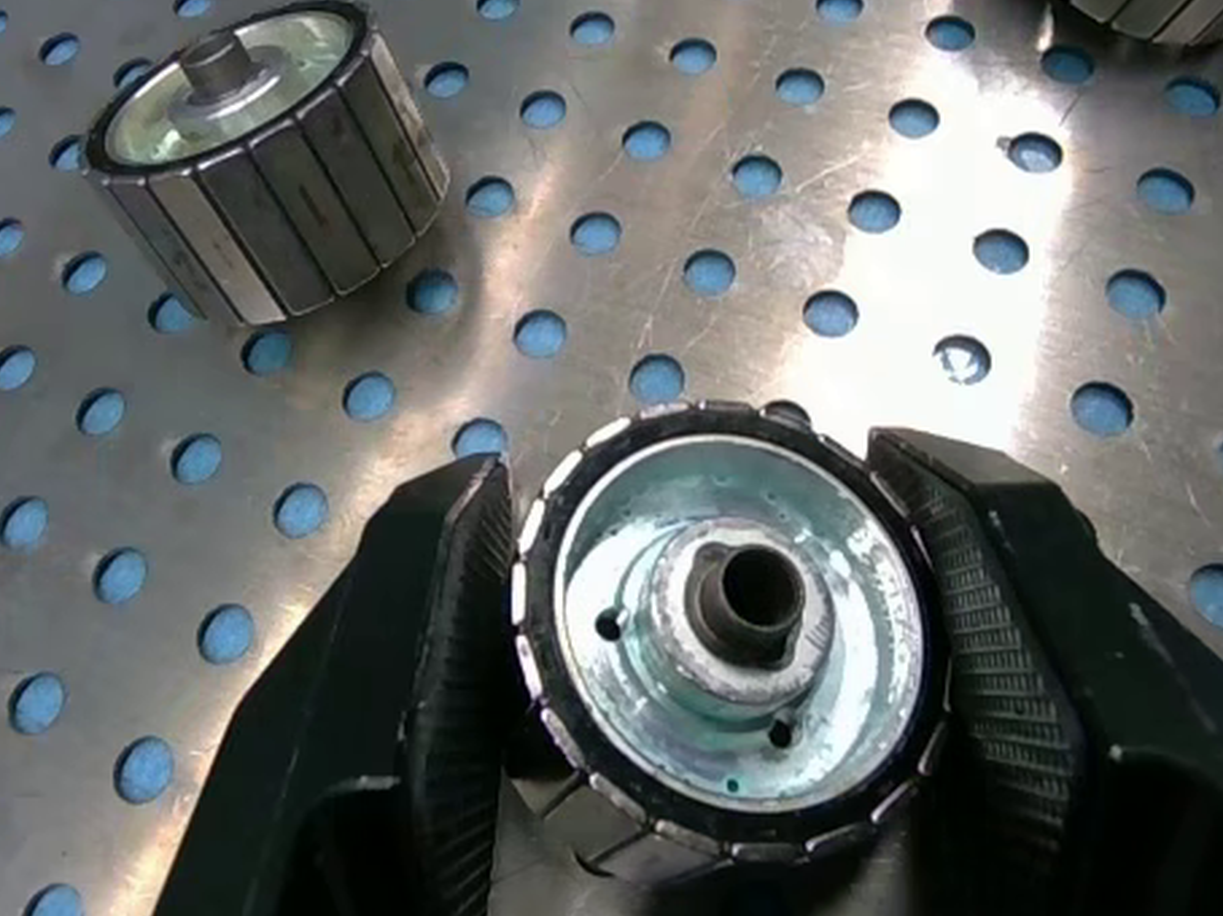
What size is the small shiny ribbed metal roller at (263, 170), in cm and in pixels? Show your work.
Physical span ≈ 3.3 cm
Opposite edges: (139, 237), (408, 94)
Span in pixels = √((408 − 139)² + (237 − 94)²) = 305 px
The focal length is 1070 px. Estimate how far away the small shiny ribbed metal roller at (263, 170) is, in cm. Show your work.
Distance = focal length × physical span / span in pixels = 1070 × 3.3 / 305 = 11.6 cm
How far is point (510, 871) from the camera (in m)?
0.10
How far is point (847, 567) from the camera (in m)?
0.10
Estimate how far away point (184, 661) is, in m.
0.11
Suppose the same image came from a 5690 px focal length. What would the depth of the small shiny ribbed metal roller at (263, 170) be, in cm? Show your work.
Distance = focal length × physical span / span in pixels = 5690 × 3.3 / 305 = 61.6 cm
